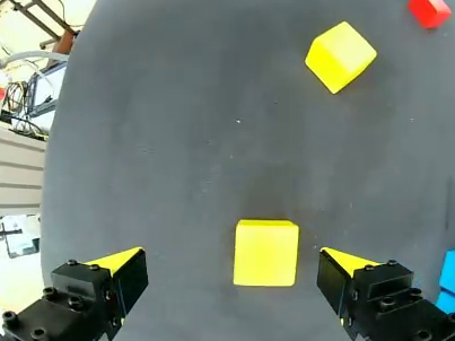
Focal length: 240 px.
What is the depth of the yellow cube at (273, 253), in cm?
10.9
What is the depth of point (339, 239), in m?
0.132
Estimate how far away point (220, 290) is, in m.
0.132
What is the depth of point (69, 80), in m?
0.153
